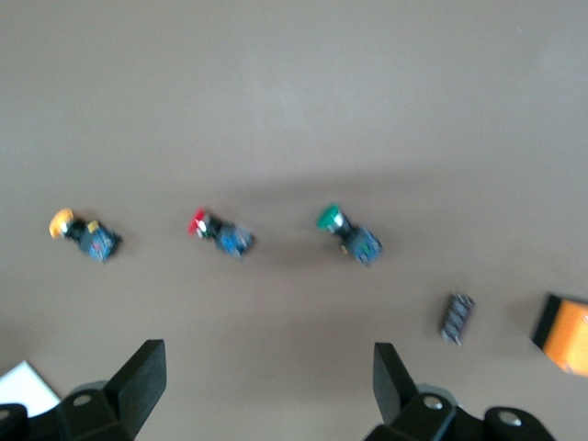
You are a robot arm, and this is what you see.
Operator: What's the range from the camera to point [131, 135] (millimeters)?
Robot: About 462 millimeters from the camera.
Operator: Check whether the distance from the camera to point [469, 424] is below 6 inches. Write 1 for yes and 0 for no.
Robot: 1
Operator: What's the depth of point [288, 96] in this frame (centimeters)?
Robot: It's roughly 44.3 centimeters from the lens.
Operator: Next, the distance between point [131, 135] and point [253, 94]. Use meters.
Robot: Best guess: 0.168 meters.
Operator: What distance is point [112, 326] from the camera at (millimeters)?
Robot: It's roughly 527 millimeters from the lens.
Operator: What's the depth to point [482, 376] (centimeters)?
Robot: The camera is 52.1 centimeters from point [482, 376].
